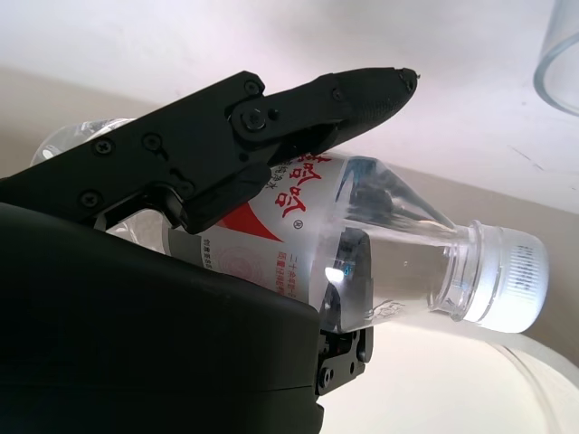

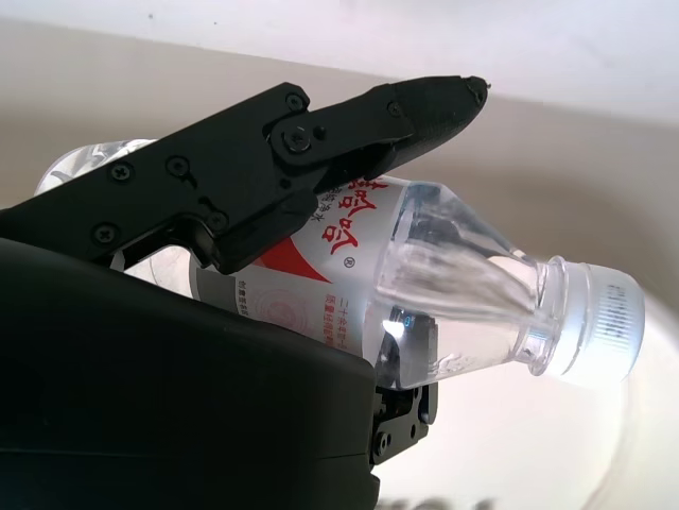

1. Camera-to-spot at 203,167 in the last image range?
Roughly 73 millimetres
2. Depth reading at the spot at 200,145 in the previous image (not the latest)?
Roughly 76 millimetres
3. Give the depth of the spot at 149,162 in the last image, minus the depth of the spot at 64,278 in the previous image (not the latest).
21 millimetres
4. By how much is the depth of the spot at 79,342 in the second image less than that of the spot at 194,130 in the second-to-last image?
26 millimetres
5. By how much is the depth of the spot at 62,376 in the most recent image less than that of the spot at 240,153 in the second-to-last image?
31 millimetres
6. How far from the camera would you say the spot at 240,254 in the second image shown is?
Roughly 77 millimetres
